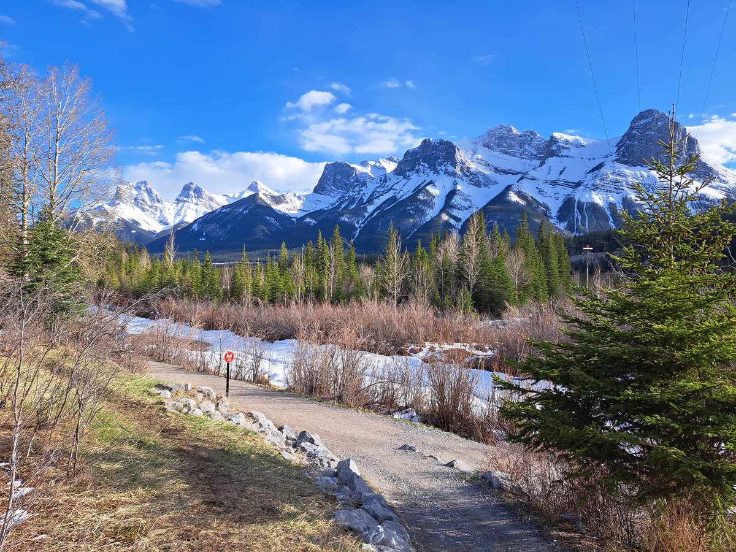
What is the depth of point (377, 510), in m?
4.082
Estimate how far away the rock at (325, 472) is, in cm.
512.9
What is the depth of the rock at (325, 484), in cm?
466.8
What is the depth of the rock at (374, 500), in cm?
441.0
